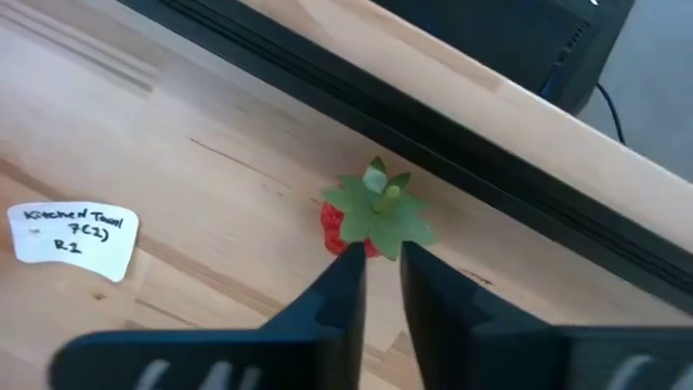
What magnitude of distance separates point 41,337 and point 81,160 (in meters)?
0.093

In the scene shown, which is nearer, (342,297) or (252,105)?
(342,297)

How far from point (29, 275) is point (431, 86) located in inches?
8.00

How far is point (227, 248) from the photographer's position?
15.8 cm

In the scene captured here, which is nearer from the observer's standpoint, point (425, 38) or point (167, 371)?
point (167, 371)

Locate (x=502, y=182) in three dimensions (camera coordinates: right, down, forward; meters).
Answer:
(0.057, -0.005, 0.134)

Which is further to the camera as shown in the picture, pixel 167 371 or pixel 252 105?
pixel 252 105

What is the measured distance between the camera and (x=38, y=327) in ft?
0.559

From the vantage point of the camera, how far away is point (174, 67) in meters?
0.144

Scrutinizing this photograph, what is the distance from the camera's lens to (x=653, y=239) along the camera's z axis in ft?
0.448

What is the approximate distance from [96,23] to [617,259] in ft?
0.768

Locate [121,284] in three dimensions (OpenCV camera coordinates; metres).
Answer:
(-0.109, 0.041, 0.164)

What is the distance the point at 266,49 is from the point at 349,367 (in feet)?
0.393

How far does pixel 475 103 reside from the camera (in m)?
0.140

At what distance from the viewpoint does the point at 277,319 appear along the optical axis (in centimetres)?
6.2

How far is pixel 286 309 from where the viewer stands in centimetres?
6.6

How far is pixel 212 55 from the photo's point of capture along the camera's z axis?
142 mm

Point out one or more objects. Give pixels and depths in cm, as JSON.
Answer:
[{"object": "paper label", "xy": [70, 238], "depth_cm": 16.0}, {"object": "green leaf cap", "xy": [373, 217], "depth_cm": 12.6}]
